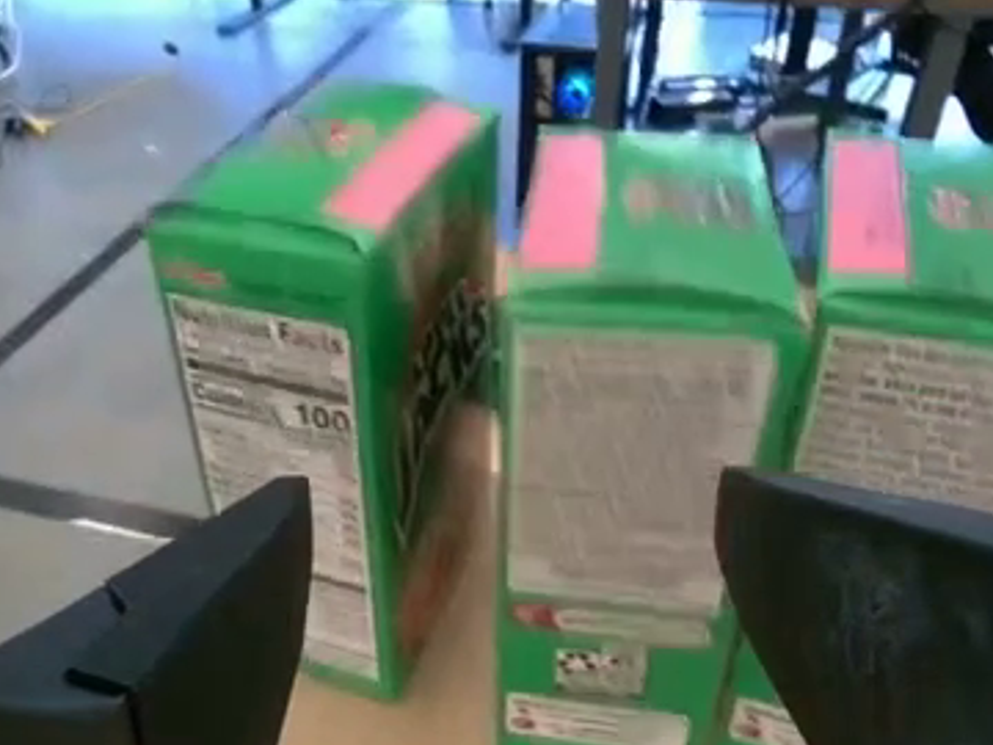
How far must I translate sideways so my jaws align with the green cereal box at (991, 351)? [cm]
7 centimetres to the right

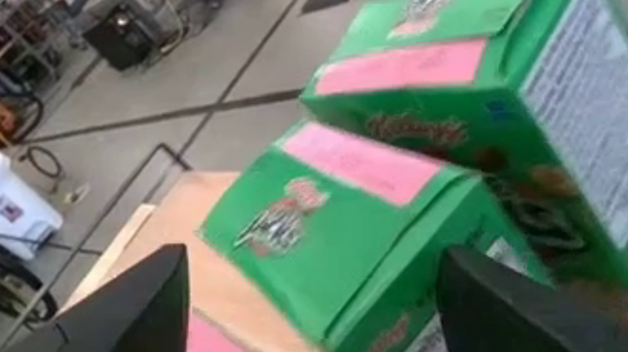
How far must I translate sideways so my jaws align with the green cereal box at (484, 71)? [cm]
4 centimetres to the right

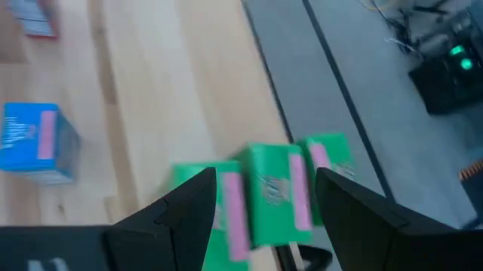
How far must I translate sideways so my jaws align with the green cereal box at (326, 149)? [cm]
6 centimetres to the right

